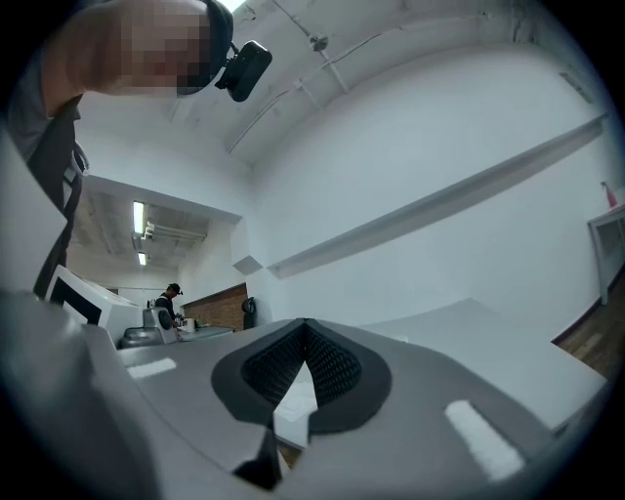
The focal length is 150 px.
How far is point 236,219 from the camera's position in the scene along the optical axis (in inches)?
68.10

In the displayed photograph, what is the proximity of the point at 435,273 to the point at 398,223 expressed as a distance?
48.5 centimetres

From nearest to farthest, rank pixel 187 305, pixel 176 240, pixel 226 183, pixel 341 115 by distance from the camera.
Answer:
pixel 341 115 → pixel 226 183 → pixel 176 240 → pixel 187 305

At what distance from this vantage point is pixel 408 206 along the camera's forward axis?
0.954 m

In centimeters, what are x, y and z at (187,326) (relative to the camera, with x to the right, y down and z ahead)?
(-236.3, 149.0, 210.4)

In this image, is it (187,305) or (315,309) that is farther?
(187,305)

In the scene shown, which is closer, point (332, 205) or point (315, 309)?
point (332, 205)

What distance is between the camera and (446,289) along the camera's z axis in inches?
32.85

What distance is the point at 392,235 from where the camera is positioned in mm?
1120

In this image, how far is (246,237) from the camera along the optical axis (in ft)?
5.260

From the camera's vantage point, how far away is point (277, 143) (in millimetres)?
1820

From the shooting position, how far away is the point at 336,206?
1.236 meters

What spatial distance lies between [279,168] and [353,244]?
131.5cm

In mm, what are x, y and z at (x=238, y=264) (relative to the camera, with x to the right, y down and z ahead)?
(-887, 195, 1683)

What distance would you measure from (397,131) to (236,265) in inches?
85.86

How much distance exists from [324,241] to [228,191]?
4.452ft

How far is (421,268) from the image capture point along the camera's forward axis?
0.965 metres
